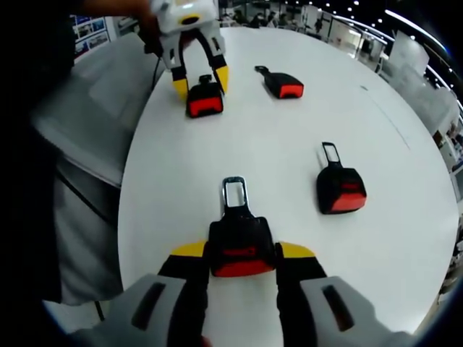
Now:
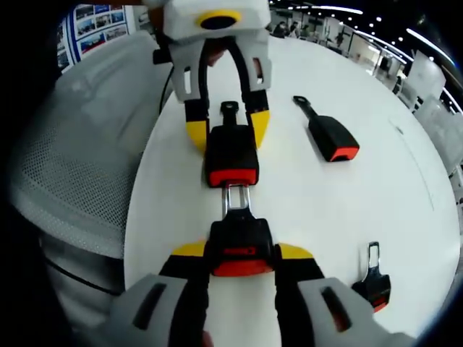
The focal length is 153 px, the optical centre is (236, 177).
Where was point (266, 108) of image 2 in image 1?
[225, 64]
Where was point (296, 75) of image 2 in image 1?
[262, 54]
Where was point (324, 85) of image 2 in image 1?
[287, 59]
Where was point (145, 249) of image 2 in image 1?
[140, 167]
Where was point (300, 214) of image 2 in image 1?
[256, 127]
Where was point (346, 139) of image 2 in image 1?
[291, 82]
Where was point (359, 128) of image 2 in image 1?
[315, 83]
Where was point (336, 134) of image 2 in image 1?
[282, 80]
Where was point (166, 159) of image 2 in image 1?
[159, 112]
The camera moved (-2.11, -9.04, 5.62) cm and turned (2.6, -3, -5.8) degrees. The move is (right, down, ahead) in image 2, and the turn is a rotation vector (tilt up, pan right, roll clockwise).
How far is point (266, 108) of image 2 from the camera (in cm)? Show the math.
In image 1: (225, 64)
Lens distortion: too large to triangulate
Depth ~ 14.1 cm
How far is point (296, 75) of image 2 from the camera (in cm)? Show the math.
In image 1: (262, 54)
Lens distortion: too large to triangulate
Depth ~ 32.3 cm
